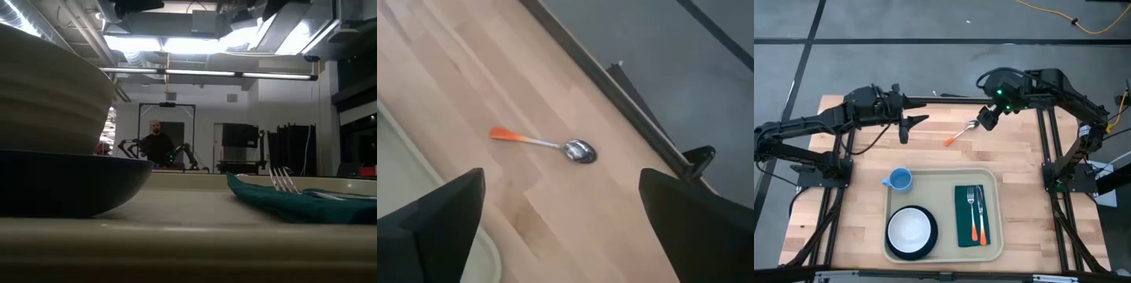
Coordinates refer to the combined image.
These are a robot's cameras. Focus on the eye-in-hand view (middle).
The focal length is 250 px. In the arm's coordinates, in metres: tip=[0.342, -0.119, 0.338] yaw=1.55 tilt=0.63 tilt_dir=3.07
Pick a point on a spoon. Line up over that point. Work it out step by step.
Spoon: pixel (546, 145)
Spot straight below the gripper: (531, 203)
Error right in the picture: about 0.026 m
Error up in the picture: about 0.105 m
Picture right, in the arm's axes = (cos(yaw), sin(yaw)) = (cos(1.55), sin(1.55)) = (0.021, 1.000)
Picture up, in the arm's axes = (-sin(yaw), cos(yaw)) = (-1.000, 0.021)
Move = error right * picture right + error up * picture up = 0.026 * (0.021, 1.000) + 0.105 * (-1.000, 0.021) = (-0.104, 0.028) m
Target = tip + move = (0.342, -0.119) + (-0.104, 0.028) = (0.238, -0.091) m
Distance to move = sqrt((-0.104)^2 + 0.028^2) = 0.108 m
Lined up to begin with (within 0.02 m)? 0.108 >= 0.02, so no
